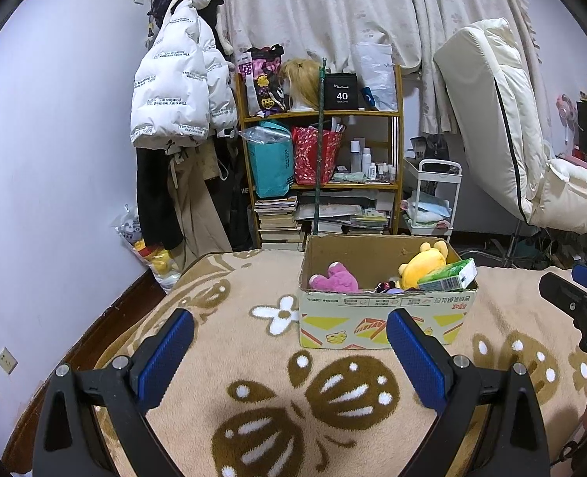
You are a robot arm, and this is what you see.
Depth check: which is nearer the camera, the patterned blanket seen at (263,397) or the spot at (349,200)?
the patterned blanket seen at (263,397)

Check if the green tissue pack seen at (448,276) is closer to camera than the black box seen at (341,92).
yes

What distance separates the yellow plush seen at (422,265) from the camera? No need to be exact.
approx. 34 cm

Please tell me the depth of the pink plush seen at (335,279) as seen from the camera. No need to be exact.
approx. 35 cm

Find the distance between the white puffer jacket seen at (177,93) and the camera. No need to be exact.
approx. 62 cm

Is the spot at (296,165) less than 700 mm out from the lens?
no

